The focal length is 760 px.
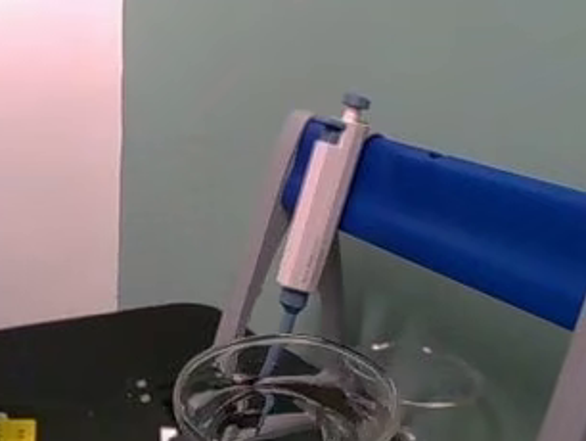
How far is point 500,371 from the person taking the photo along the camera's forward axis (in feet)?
1.855

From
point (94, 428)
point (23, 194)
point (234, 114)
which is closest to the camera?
point (94, 428)

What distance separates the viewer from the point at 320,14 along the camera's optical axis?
69.1 centimetres

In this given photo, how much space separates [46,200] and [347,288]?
0.530 metres

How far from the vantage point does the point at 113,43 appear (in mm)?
1022

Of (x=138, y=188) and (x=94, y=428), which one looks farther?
(x=138, y=188)

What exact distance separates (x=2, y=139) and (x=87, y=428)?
700mm

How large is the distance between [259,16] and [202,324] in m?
0.332

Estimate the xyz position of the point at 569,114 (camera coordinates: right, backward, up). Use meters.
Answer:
(0.178, -0.500, 0.069)

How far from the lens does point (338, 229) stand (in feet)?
1.735

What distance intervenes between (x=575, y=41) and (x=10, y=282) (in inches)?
32.63

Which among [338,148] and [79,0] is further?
[79,0]

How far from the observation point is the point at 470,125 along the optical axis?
0.566 metres

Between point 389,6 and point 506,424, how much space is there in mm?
338

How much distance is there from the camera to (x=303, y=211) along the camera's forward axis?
0.516m

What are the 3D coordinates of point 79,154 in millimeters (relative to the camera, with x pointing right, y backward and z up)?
(-300, -1042, 93)

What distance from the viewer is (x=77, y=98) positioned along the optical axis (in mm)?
1017

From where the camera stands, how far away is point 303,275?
514mm

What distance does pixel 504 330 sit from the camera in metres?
0.559

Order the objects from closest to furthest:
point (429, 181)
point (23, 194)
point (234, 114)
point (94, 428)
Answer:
point (94, 428), point (429, 181), point (234, 114), point (23, 194)

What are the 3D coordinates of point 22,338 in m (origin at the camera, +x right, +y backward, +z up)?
(-0.272, -0.740, -0.119)

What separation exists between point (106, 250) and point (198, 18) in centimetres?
40.5
